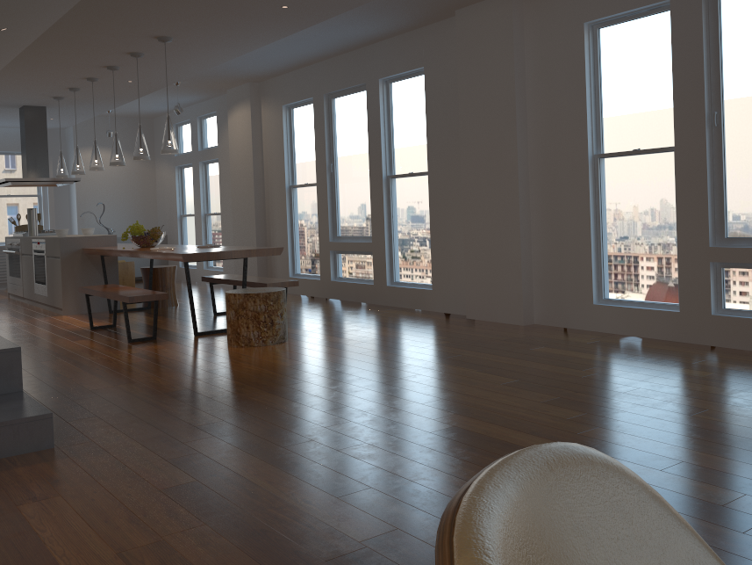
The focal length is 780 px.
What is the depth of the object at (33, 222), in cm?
986.7
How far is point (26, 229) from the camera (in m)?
10.625
